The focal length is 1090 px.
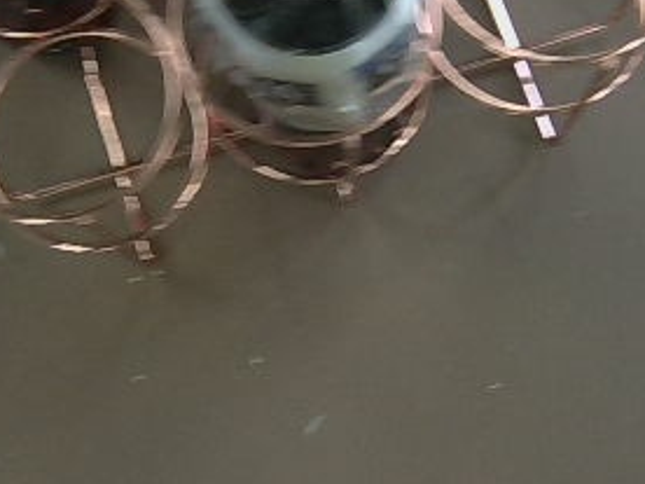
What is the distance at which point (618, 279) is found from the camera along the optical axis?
0.439 metres

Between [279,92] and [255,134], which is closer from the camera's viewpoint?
[279,92]

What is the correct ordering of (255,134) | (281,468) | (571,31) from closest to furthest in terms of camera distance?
(255,134) < (281,468) < (571,31)

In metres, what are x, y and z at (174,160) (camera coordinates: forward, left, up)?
(0.446, 0.061, 0.034)

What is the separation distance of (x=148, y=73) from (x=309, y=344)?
13.1 cm

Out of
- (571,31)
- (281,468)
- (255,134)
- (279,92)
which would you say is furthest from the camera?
(571,31)

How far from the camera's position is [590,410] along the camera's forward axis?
431mm

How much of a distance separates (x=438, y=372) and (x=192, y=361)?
0.097 metres

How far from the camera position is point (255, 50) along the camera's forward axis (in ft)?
1.004

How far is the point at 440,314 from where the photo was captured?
0.437m

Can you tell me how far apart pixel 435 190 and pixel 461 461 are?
108 mm

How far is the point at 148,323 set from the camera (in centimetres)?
43.6

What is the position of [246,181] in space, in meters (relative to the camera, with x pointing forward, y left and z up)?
(0.445, 0.031, 0.025)

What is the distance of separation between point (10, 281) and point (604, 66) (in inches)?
10.22

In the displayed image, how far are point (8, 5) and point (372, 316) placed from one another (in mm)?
185

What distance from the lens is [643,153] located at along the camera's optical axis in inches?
17.60

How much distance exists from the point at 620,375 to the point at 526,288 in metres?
0.049

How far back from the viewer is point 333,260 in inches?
17.33

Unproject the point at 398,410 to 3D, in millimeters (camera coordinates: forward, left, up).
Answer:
(431, -30, -66)

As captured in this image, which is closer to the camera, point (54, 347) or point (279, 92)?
point (279, 92)

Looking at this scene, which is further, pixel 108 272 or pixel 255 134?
pixel 108 272

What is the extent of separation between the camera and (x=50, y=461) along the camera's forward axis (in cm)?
42.8

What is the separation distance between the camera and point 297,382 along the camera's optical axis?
0.433 meters
